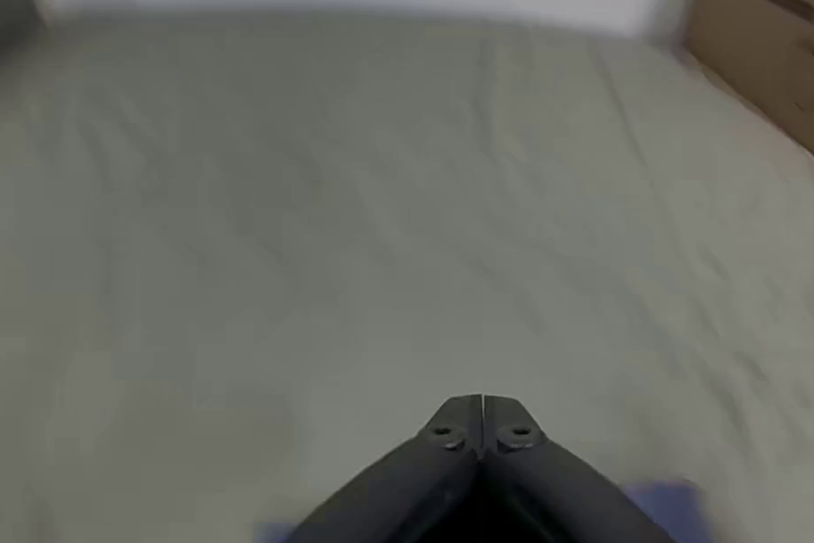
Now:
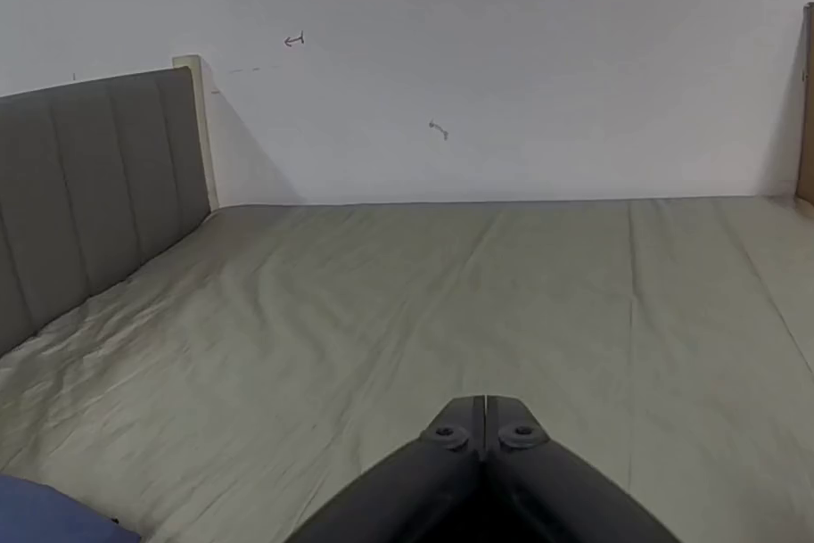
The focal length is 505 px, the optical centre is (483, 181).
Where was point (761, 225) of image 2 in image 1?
[637, 68]
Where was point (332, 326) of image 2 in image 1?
[123, 139]
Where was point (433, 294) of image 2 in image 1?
[245, 102]
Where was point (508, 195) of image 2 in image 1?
[360, 4]
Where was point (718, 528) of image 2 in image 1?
[537, 415]
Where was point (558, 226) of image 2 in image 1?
[407, 38]
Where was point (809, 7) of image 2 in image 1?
out of view
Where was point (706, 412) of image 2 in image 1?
[540, 260]
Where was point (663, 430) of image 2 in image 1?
[483, 277]
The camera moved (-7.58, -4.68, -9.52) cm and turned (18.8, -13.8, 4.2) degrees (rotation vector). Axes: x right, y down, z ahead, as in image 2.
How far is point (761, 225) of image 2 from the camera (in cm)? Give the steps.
In image 1: (637, 68)
Lens distortion: too large to triangulate
Depth ≈ 96.0 cm
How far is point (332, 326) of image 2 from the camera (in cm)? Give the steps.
In image 1: (123, 139)
Lens distortion: too large to triangulate
Depth ≈ 63.9 cm
